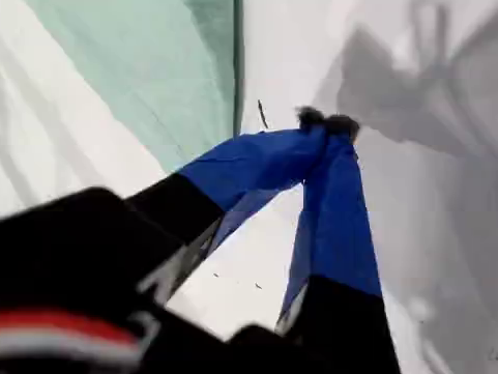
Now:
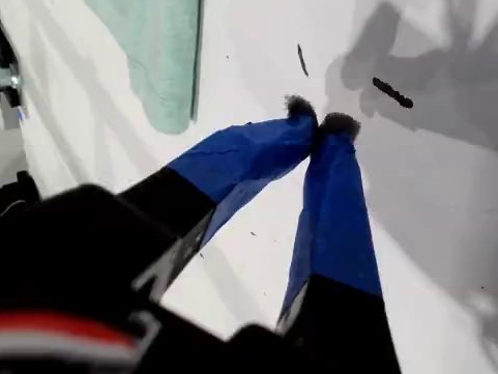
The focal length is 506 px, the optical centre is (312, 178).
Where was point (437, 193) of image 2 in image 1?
[385, 220]
